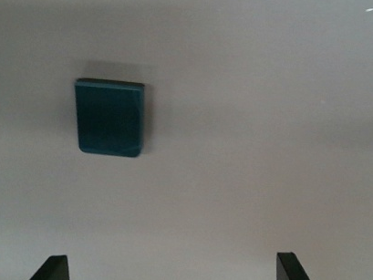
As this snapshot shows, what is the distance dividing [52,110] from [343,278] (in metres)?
0.422

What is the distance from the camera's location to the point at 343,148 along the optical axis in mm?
385

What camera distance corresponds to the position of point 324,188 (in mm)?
408

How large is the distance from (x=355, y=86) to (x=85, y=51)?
282mm

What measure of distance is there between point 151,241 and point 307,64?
0.292 m

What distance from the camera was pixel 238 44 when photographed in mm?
349

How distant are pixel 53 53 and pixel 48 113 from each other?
0.229 ft

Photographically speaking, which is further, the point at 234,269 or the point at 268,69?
the point at 234,269

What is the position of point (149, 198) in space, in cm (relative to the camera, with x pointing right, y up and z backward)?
(-4.6, -7.2, -43.9)

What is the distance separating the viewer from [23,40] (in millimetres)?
370

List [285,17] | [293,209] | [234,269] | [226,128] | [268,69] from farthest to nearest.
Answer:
[234,269], [293,209], [226,128], [268,69], [285,17]

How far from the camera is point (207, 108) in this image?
381 millimetres

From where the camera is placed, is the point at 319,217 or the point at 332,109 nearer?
the point at 332,109

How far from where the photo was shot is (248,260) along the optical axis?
18.26 inches

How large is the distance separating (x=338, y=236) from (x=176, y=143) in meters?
0.234

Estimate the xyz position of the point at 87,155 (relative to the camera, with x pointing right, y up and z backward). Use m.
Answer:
(-0.116, -0.018, -0.420)

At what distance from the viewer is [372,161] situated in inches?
15.23

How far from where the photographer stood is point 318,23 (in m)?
0.333

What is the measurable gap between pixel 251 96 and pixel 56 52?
211mm

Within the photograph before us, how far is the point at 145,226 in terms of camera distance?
0.458m

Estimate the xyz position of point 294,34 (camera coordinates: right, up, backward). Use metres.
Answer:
(0.106, 0.104, -0.339)

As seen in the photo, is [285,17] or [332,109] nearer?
[285,17]

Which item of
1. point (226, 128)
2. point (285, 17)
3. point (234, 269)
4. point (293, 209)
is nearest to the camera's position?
point (285, 17)
